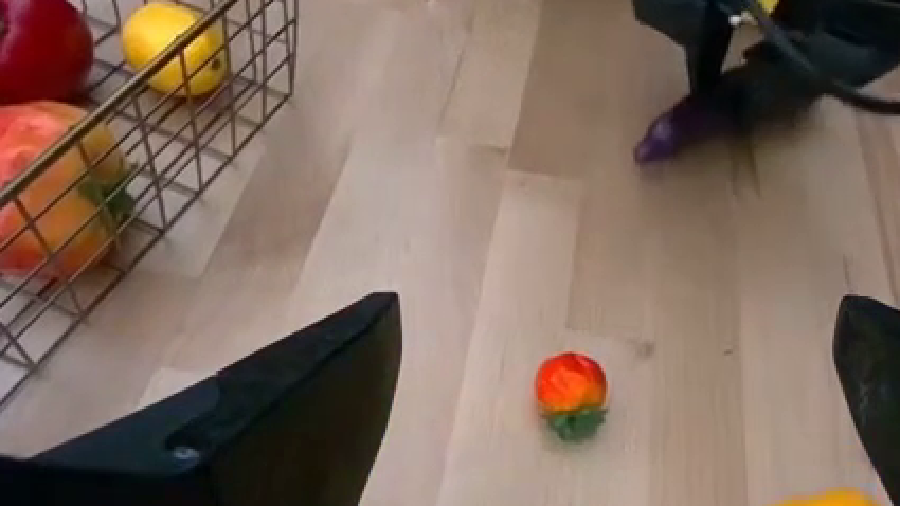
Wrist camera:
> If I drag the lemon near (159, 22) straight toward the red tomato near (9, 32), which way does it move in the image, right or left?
left
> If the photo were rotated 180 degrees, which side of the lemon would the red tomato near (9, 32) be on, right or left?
right
